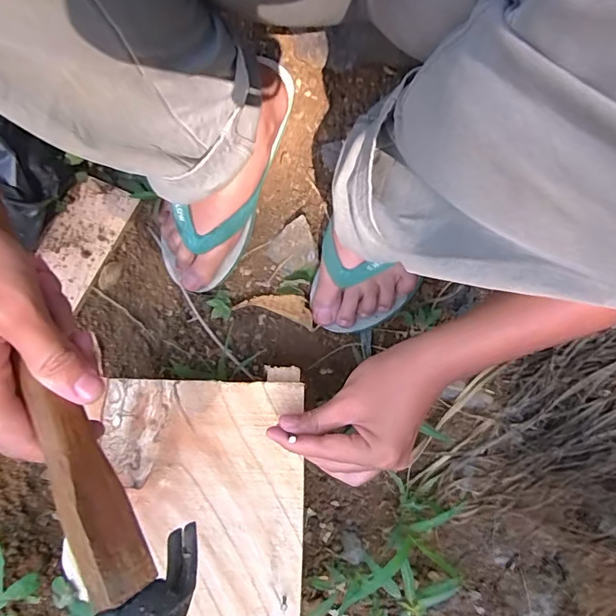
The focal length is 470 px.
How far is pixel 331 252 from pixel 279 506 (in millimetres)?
244

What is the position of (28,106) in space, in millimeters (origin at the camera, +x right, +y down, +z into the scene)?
(-157, -114, 265)

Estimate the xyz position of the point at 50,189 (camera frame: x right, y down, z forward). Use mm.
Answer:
(-258, -119, 471)

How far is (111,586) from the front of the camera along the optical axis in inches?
8.64

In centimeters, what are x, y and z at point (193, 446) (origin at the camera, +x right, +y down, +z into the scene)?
(-9.8, 11.8, 39.7)

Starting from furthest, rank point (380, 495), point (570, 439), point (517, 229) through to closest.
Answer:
point (380, 495)
point (570, 439)
point (517, 229)

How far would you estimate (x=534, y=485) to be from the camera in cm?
44.7

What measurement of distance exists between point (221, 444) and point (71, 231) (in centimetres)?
29.4

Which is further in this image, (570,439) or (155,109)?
(570,439)

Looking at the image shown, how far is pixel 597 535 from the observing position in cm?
40.9

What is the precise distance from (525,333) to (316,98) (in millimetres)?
361

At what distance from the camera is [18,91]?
25.8 cm

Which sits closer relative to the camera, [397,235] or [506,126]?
[506,126]

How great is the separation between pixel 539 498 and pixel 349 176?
0.350m

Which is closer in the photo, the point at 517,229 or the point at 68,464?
the point at 517,229

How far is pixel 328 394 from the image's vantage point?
0.495m

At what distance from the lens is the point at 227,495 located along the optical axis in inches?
15.51

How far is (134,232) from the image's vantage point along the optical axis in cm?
53.5

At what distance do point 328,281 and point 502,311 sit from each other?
0.201 m

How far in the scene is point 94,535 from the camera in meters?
0.224

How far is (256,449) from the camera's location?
39.8 centimetres

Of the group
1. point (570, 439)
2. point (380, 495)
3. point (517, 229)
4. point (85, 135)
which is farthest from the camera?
point (380, 495)

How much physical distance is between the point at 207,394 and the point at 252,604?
0.577ft
